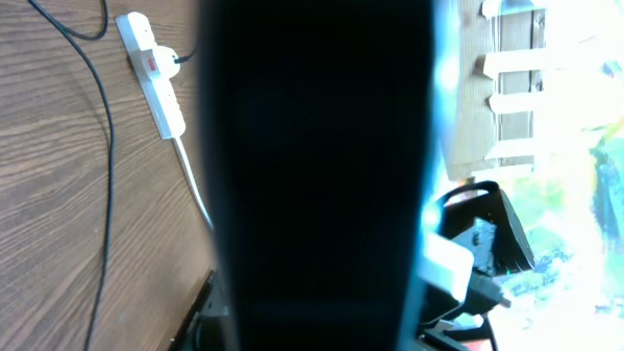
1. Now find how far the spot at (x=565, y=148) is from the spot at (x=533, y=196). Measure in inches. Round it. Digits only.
7
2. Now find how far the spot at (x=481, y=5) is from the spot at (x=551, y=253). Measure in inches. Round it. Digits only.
33
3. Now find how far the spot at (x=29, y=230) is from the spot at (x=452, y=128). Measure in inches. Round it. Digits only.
38
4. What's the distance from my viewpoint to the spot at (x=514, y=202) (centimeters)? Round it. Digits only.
105
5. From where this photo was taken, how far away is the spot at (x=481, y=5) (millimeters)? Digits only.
850
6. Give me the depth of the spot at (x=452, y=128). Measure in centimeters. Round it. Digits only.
98
